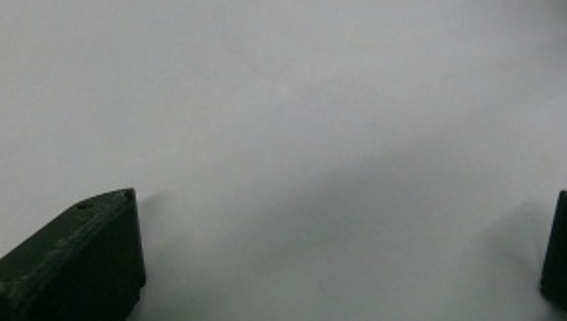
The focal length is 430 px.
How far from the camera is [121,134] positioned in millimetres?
123

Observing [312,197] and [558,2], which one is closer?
[312,197]

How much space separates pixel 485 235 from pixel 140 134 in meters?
0.096

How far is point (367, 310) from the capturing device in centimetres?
9.6

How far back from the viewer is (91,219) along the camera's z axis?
74mm

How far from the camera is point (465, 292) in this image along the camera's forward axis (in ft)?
0.318

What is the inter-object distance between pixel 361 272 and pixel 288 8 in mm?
89

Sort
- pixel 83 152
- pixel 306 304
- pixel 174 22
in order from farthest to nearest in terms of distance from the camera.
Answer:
1. pixel 174 22
2. pixel 83 152
3. pixel 306 304

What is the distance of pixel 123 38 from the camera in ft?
0.461

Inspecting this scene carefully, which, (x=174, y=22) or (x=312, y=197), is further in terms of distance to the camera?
(x=174, y=22)

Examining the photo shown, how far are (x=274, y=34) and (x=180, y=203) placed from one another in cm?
6.2

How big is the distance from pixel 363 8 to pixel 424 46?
0.080 ft

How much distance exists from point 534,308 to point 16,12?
6.99 inches

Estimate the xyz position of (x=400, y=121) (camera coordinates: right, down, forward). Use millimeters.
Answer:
(33, -11, 120)

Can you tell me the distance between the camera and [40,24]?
145 mm

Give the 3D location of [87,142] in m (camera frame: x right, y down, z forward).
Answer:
(-0.055, -0.005, 0.122)

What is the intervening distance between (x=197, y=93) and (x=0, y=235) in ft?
0.207

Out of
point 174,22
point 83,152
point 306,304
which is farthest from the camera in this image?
point 174,22

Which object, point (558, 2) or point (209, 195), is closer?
point (209, 195)

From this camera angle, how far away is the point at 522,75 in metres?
0.125

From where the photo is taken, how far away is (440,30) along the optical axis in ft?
0.442

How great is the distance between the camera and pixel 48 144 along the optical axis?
12.3 centimetres

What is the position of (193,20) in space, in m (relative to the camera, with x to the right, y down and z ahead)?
(-0.029, -0.045, 0.143)
